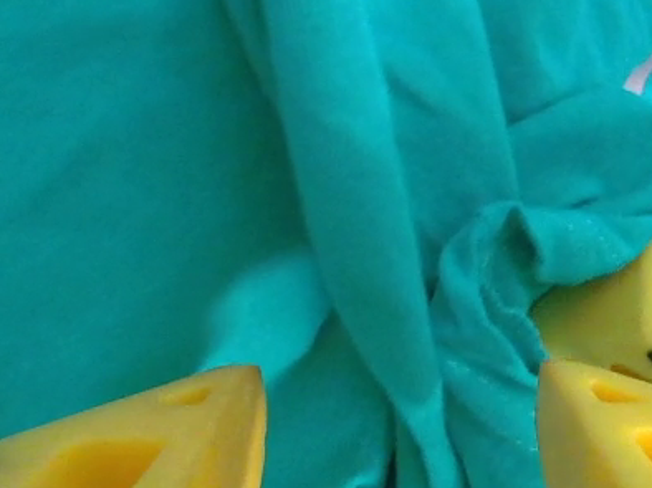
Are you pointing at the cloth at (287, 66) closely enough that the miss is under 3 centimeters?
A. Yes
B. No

B

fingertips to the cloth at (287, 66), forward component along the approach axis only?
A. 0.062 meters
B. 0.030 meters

B

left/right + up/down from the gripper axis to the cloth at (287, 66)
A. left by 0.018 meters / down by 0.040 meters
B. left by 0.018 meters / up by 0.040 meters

B

